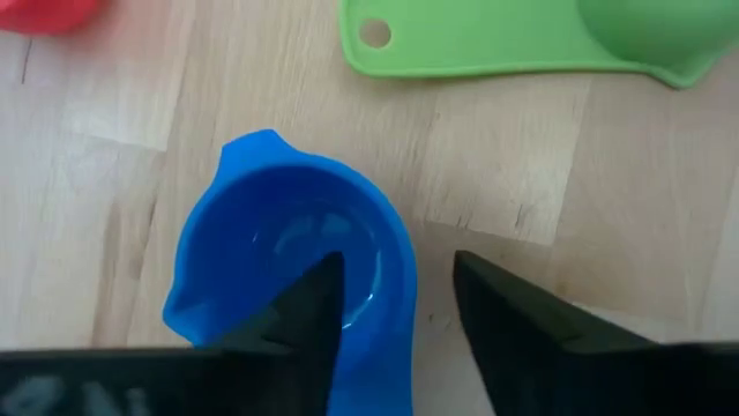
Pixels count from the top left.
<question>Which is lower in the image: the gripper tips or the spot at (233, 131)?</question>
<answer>The gripper tips.</answer>
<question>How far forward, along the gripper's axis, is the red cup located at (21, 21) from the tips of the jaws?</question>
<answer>~0.04 m.</answer>
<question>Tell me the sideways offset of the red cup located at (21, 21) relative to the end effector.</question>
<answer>0.13 m to the left.</answer>
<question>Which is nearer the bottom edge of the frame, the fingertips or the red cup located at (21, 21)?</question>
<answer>The fingertips.</answer>
